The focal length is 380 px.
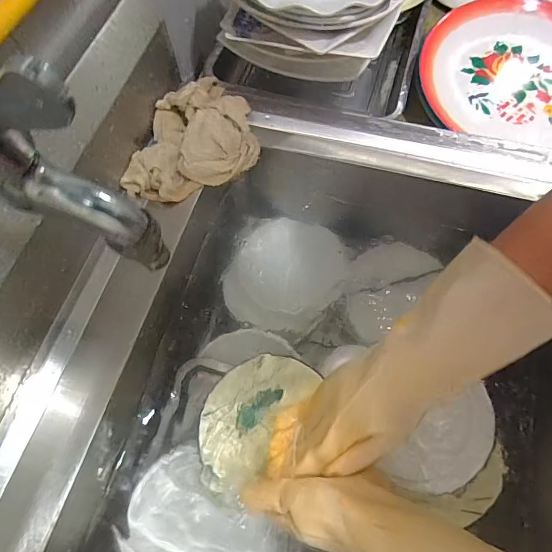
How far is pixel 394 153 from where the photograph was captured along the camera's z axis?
46.1 cm

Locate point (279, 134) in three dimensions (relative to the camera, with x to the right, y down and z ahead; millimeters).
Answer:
(4, -178, 480)

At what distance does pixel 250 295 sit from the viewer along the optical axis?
51.7cm

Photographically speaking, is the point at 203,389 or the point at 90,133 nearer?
the point at 90,133

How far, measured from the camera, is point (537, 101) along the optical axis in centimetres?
53.1

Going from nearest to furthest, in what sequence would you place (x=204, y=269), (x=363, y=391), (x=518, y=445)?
(x=363, y=391) < (x=518, y=445) < (x=204, y=269)

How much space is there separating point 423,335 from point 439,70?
423mm

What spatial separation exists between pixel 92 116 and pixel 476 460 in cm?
52.3

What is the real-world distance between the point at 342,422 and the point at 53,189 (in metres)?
0.298

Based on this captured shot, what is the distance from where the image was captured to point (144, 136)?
46.1 centimetres

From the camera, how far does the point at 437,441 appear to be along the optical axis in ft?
1.416

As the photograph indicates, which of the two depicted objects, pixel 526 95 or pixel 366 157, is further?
pixel 526 95

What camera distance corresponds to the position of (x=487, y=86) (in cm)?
54.3

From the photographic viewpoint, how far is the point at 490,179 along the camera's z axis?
44.3cm

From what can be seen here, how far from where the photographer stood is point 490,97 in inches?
21.19

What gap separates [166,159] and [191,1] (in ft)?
0.974

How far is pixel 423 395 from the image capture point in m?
0.332

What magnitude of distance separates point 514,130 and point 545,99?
71 millimetres

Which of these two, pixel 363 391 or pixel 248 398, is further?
pixel 248 398

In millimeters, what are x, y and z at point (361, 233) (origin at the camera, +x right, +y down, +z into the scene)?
(118, -58, 530)

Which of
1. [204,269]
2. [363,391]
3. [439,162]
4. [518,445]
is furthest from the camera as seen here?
[204,269]

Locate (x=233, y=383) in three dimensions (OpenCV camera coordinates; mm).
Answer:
(-51, 130, 462)

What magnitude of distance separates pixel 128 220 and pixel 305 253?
0.387 metres
